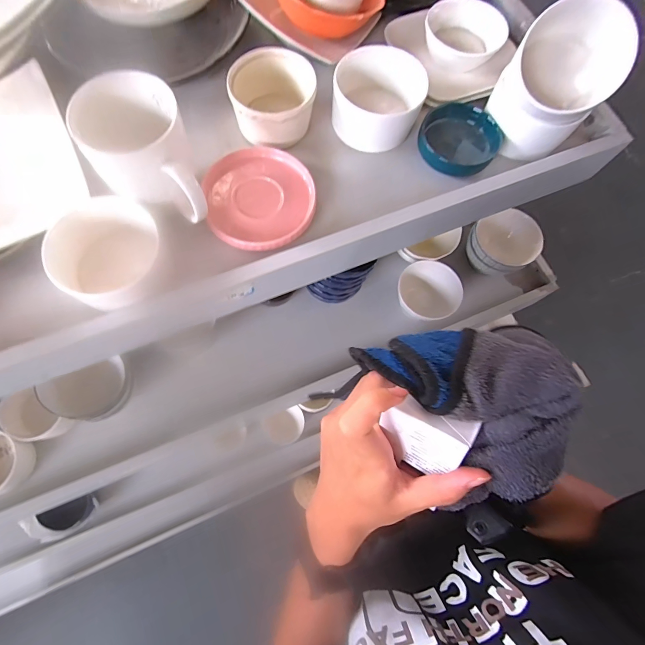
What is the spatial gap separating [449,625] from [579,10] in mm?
586

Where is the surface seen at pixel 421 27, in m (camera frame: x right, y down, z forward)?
(0.118, -0.358, 0.469)

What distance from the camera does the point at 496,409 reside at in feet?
0.661

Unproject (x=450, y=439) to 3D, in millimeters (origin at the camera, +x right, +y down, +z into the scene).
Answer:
(75, 72, 204)

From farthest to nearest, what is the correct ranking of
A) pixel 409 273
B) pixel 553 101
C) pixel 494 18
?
pixel 409 273, pixel 494 18, pixel 553 101

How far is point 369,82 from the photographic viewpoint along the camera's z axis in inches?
17.00

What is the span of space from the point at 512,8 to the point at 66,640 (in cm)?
215.0

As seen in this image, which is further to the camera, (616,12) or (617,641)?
(616,12)

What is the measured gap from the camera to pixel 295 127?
40.6 centimetres

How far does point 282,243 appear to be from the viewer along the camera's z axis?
0.366 m

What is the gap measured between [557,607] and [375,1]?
64.8cm

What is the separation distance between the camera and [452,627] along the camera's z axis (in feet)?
0.899

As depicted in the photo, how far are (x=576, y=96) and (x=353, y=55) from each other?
0.247m

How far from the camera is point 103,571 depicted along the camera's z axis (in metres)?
1.235

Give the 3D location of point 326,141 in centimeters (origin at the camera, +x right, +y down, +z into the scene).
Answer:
(0.2, -21.5, 43.8)

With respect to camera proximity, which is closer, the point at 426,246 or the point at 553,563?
the point at 553,563

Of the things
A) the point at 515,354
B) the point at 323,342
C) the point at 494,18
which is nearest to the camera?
the point at 515,354

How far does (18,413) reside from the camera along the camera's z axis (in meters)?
0.538

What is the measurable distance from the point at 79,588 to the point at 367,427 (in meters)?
1.719

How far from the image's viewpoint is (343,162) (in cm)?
42.7

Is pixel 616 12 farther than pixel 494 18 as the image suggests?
No

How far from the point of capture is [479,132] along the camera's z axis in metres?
0.437

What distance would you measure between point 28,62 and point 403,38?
442 mm
